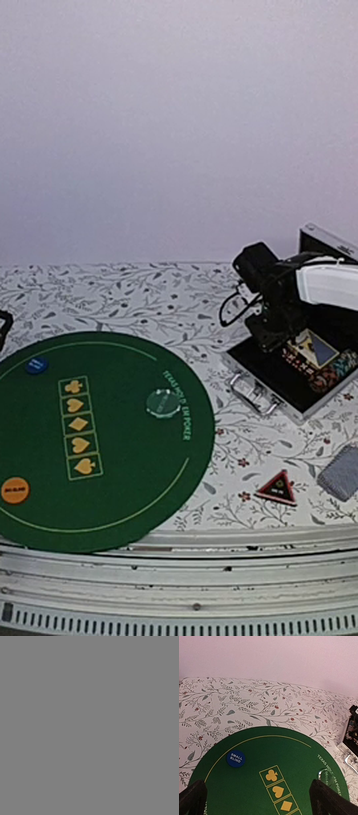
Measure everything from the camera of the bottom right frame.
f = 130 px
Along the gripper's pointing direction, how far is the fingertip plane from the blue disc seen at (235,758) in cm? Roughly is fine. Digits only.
19
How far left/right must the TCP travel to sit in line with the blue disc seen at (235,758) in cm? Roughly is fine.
6 left
